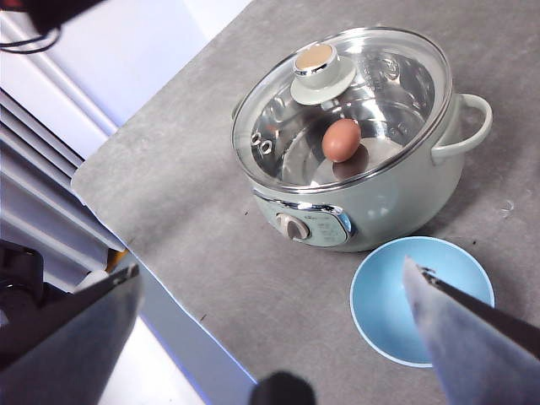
Along the image's vertical axis, the blue plate at (380, 305) is displaced from the brown egg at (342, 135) in this direction: down.
From the jaws, the blue plate at (380, 305) is off to the right as seen in the photo.
Increasing the gripper's distance from the brown egg requires a lateral move to the left.
